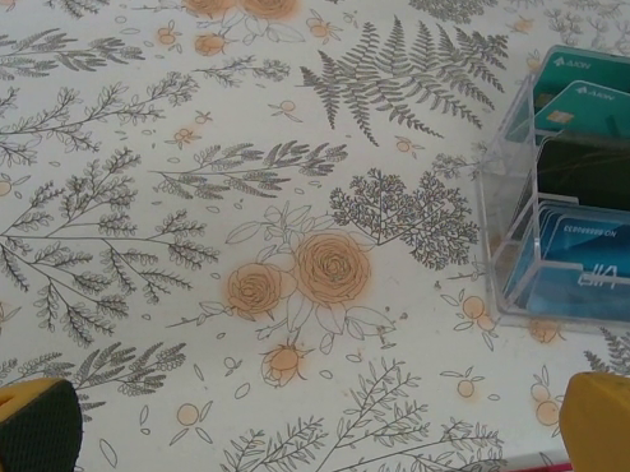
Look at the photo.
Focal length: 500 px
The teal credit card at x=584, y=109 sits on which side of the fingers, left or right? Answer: Right.
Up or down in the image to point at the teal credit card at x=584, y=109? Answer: Up.
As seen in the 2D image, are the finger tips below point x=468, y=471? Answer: No.
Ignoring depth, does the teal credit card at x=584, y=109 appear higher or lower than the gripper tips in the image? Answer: Higher.
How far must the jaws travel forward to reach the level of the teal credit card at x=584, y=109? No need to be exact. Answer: 175 mm.
